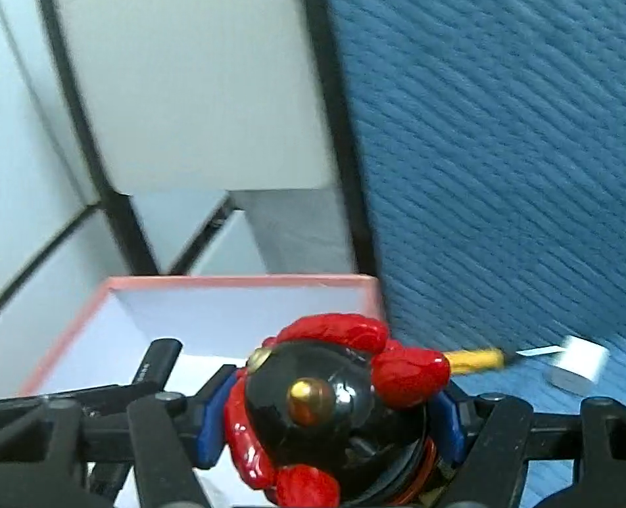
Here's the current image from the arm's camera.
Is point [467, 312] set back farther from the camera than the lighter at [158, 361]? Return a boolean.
true
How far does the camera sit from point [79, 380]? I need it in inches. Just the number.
17.9
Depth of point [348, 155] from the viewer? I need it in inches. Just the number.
15.1
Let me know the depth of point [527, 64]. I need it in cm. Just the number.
29.7
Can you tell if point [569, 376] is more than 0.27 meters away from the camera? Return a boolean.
true
